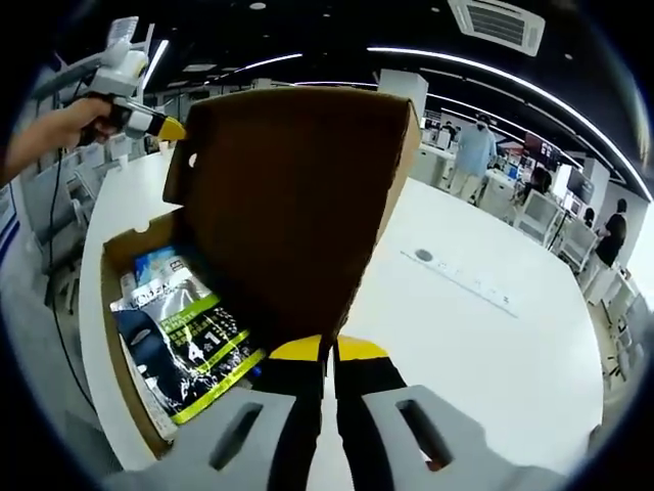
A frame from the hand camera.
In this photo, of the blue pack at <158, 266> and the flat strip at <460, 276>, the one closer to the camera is the blue pack.
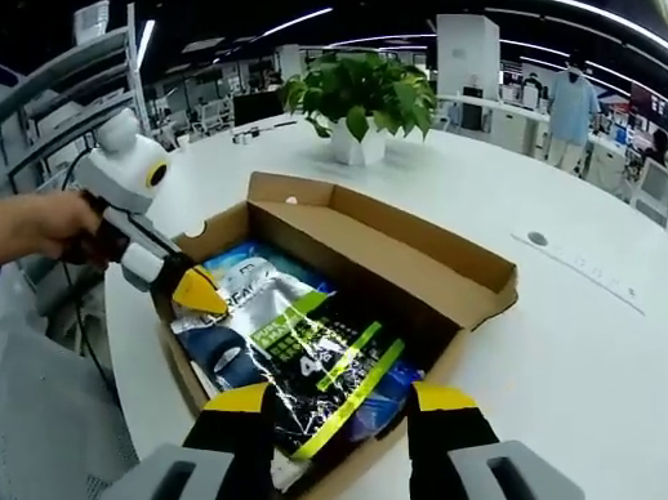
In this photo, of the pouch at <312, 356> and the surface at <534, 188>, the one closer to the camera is the pouch at <312, 356>.
